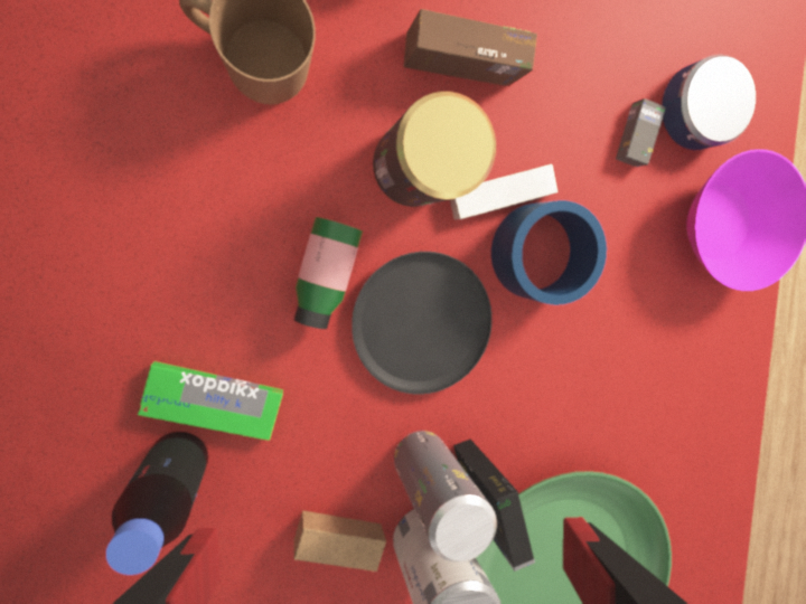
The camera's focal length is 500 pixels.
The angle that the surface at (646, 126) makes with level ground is 0°.
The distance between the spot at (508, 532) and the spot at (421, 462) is 0.09 m.
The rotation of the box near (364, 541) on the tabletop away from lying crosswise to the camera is 18°.
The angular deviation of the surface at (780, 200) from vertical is 34°.
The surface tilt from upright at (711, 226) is 90°.
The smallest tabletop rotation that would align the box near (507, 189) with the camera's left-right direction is 15°.
